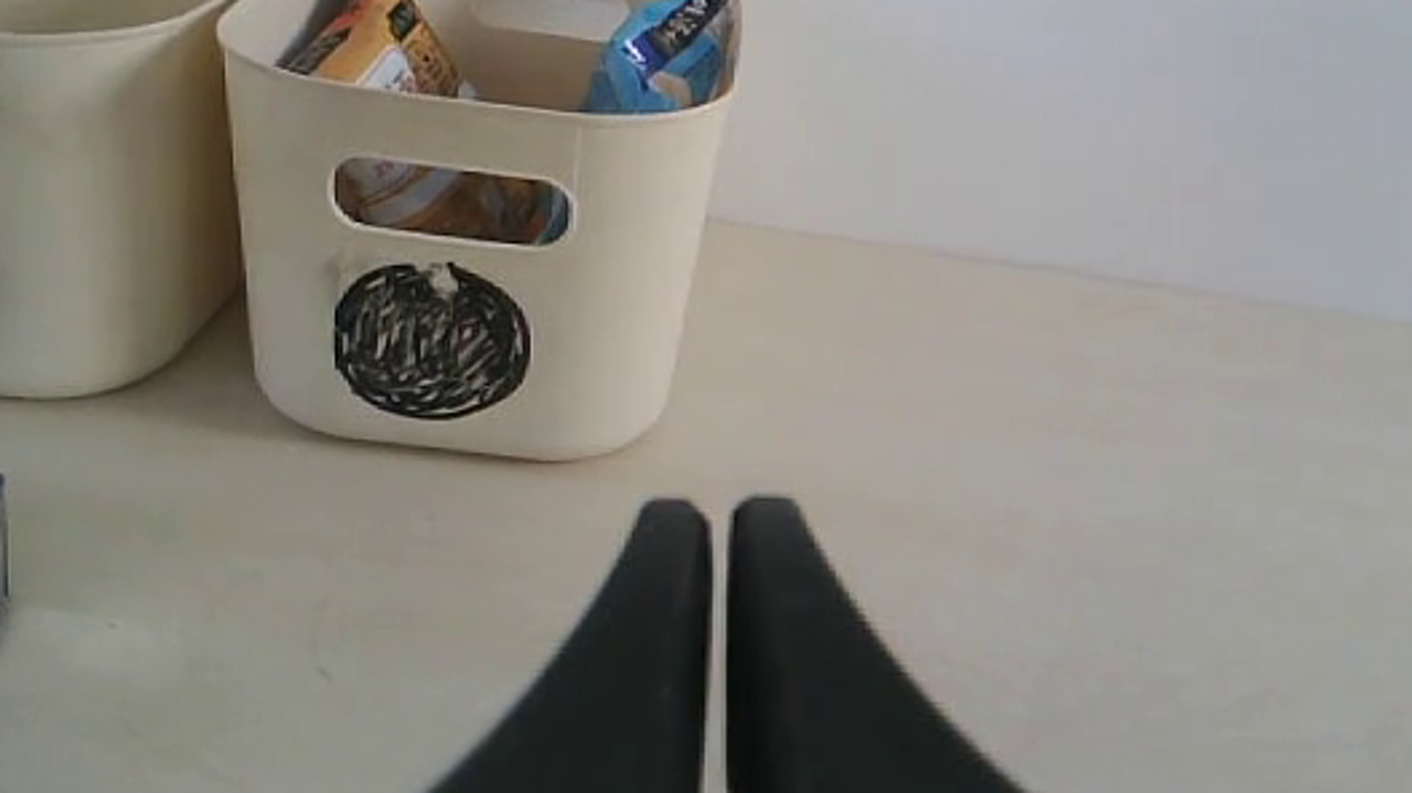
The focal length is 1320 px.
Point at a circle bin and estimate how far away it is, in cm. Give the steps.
Position in the image: (566, 325)
Edge pixels: (234, 153), (704, 220)
Apparent span = sqrt((704 - 234)**2 + (220 - 153)**2) = 475 px
True span ~ 15.8 cm
Depth = focal length * true span / apparent span = 1320 * 15.8 / 475 = 43.9 cm
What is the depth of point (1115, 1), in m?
0.637
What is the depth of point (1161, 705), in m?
0.416
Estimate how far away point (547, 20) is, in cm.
65.6
